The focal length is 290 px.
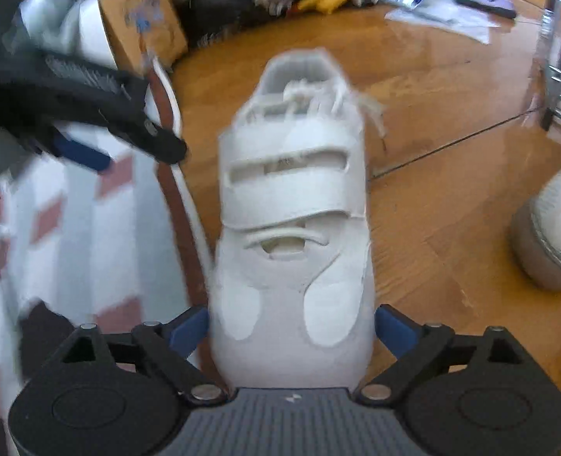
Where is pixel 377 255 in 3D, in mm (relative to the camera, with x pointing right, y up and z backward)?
(72, -20, -209)

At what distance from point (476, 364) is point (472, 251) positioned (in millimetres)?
171

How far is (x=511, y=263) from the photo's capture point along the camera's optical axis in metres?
0.181

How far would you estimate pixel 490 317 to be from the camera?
0.164 metres

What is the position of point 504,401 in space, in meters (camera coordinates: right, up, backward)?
(0.048, -0.037, -0.040)

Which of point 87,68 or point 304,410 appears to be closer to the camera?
point 304,410

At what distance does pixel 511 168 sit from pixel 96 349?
1.148 feet

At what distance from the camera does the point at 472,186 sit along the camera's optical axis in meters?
0.227

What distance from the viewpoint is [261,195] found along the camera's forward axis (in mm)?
122

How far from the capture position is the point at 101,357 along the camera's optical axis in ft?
0.207

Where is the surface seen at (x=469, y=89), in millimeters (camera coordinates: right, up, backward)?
(267, 201, -317)

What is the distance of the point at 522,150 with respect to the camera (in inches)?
9.47

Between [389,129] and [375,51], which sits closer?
[389,129]

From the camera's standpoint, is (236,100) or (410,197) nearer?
(410,197)

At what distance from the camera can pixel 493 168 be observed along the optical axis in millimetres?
234

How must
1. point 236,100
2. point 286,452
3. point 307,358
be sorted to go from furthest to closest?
point 236,100 → point 307,358 → point 286,452

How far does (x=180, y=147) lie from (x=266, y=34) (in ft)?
1.640

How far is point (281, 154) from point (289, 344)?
0.261 feet

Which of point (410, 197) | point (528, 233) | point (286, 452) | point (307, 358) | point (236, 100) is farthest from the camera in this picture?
point (236, 100)

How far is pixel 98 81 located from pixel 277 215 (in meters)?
0.122

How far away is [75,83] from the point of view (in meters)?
0.108

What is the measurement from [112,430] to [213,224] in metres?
0.219

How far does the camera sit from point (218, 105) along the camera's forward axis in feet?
1.214
